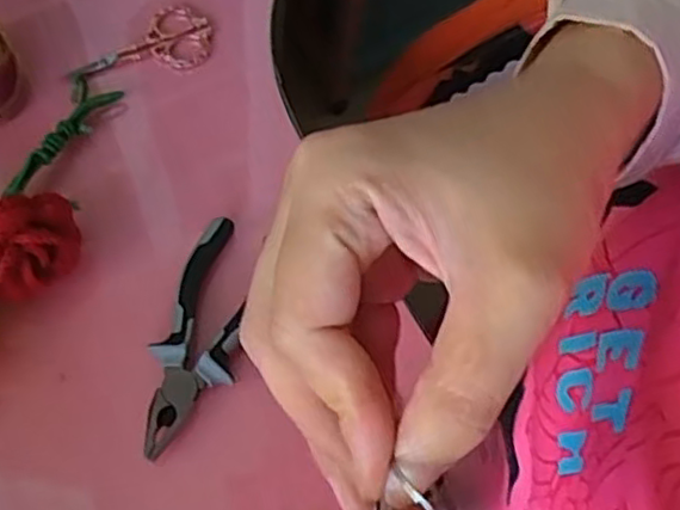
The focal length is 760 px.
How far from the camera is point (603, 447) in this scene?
0.286 metres

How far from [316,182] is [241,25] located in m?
0.880

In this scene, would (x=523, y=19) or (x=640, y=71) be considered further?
(x=523, y=19)

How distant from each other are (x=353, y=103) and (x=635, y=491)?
1238 mm

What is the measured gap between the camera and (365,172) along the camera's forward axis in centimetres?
18.4

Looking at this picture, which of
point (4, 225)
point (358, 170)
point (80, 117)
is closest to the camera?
point (358, 170)

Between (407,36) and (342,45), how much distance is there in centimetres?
12.1

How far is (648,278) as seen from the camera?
0.981 feet

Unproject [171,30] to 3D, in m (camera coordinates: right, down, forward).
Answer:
(-0.123, -0.163, 0.555)

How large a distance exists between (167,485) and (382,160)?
0.334 meters

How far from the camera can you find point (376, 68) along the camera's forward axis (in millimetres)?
1375

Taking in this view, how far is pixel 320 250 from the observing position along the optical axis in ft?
0.591

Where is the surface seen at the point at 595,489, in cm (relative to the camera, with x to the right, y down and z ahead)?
(9.5, 8.7, 28.5)

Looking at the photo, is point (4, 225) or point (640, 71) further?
point (4, 225)

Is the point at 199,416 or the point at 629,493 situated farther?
the point at 199,416

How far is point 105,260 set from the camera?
1.766 ft

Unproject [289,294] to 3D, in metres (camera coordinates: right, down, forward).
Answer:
(-0.012, 0.009, 0.181)

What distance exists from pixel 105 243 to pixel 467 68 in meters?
0.526

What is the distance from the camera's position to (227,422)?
0.460 m

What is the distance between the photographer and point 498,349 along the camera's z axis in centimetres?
17.3

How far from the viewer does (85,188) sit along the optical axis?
0.539m

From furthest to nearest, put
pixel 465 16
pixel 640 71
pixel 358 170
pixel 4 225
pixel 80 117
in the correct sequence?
pixel 465 16
pixel 80 117
pixel 4 225
pixel 640 71
pixel 358 170
